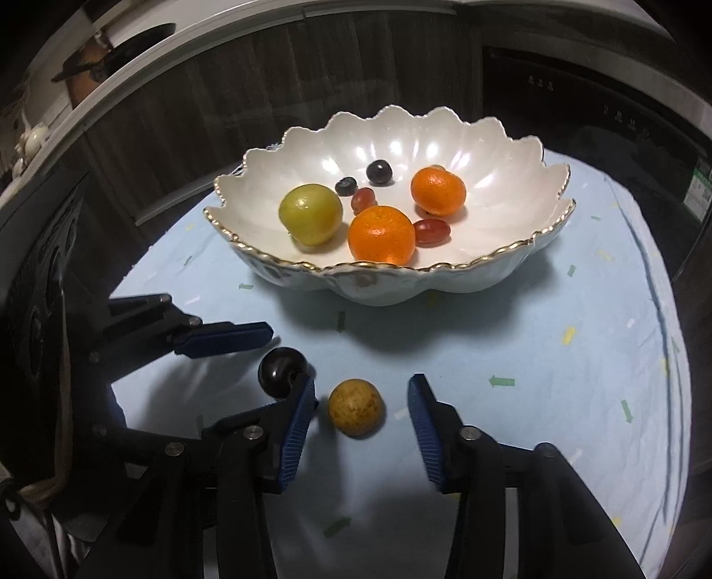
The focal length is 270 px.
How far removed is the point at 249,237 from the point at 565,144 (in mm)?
552

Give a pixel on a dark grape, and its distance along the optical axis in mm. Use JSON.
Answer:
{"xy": [379, 172], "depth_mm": 243}

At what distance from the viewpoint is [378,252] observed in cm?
16.4

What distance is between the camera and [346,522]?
0.098 meters

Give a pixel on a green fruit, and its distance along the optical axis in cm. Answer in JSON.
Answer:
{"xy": [310, 215], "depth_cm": 17.8}

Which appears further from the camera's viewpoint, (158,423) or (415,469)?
(158,423)

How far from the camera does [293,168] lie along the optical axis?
26.1 centimetres

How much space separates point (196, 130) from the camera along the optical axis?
1.455 ft

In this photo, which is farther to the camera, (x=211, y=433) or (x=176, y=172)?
(x=176, y=172)

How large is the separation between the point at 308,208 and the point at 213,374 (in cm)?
12.9

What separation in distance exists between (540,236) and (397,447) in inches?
4.97

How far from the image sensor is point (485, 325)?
0.152 m

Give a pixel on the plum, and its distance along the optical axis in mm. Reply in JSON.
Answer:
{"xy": [281, 373], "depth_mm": 131}

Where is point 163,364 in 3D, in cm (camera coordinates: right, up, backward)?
(-15.0, -4.3, -16.7)

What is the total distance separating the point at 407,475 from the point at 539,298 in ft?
0.450

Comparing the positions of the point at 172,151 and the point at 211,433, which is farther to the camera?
the point at 172,151

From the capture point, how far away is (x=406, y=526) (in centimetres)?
9.3

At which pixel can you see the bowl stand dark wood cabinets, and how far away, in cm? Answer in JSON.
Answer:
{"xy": [187, 116], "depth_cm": 40.7}

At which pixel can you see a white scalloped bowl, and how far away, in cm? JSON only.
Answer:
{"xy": [489, 271], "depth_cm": 10.8}

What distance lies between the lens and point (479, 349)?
0.143 meters

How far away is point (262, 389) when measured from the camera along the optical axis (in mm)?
136

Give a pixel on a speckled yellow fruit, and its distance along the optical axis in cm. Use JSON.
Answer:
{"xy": [356, 406], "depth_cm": 11.5}

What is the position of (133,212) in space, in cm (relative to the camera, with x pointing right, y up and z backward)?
(-61.5, 26.1, -52.1)
